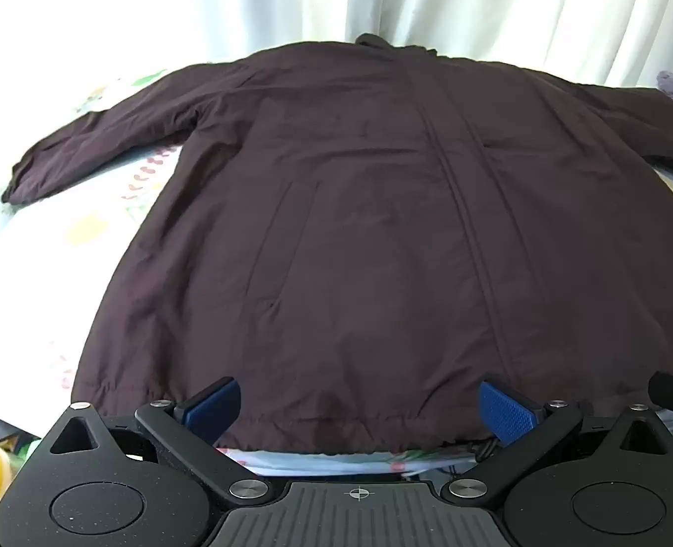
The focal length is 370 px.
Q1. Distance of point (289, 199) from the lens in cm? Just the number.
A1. 33.8

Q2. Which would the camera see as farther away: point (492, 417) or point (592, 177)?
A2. point (592, 177)

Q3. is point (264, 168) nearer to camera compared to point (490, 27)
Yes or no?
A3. yes

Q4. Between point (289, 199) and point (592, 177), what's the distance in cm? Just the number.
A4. 36.8

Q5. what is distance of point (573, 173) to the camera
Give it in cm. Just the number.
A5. 37.7

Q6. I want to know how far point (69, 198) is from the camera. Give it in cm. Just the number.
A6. 36.9

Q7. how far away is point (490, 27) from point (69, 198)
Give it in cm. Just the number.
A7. 78.0

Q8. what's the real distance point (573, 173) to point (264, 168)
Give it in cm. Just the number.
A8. 36.4

